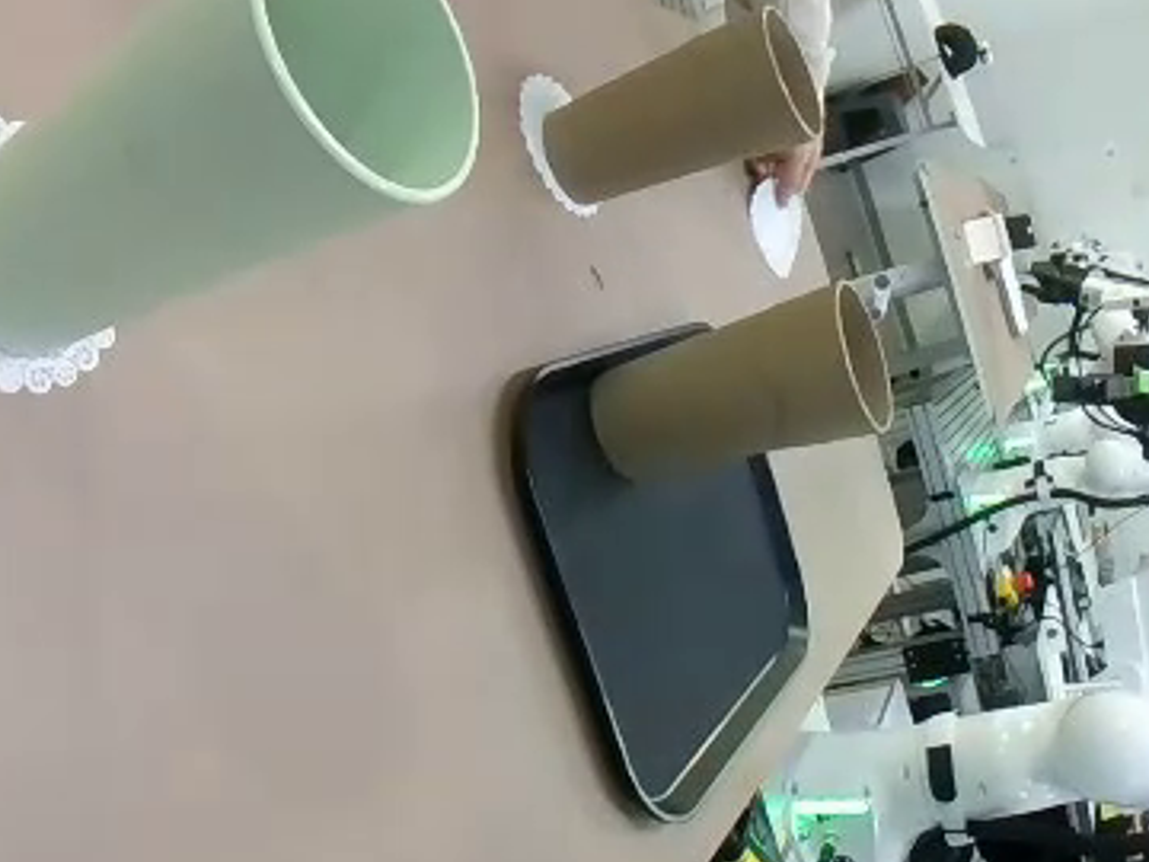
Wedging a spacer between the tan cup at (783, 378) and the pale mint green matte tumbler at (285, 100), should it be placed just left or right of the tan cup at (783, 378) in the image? Left
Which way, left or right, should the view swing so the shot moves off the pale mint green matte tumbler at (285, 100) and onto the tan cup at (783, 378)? Right
